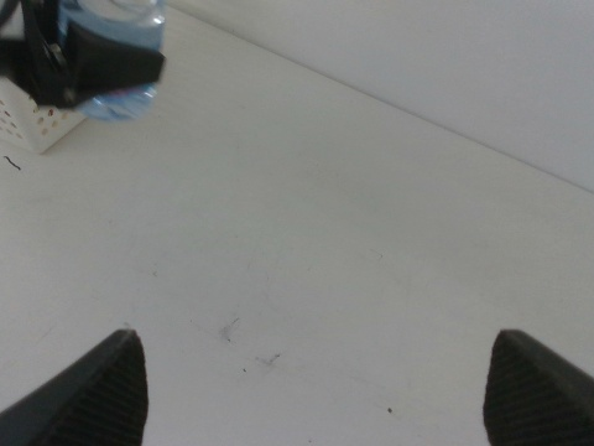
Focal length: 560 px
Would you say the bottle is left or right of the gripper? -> Left.
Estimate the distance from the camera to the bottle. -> 34.1 cm.
